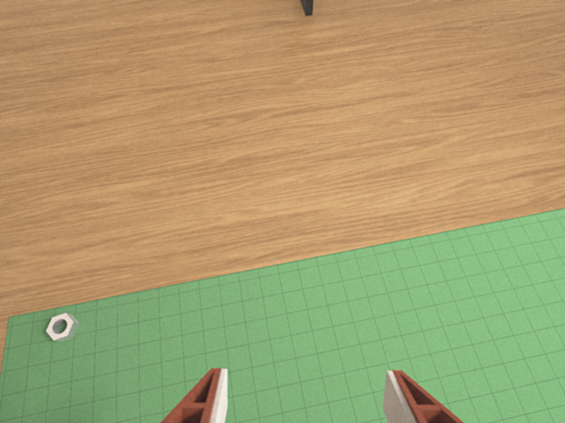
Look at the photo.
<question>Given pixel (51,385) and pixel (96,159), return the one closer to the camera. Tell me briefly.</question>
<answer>Pixel (51,385) sits closer.</answer>
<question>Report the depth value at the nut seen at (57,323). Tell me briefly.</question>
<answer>29.8cm or so.</answer>
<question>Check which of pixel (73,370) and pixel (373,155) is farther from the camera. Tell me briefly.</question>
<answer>My answer is pixel (373,155).</answer>
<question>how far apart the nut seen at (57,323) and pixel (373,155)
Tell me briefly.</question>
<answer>Somewhere around 135.7cm.</answer>
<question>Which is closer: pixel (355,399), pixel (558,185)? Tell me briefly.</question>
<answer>The closer one is pixel (355,399).</answer>
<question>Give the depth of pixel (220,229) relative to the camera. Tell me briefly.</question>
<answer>It's roughly 134.8cm from the lens.</answer>
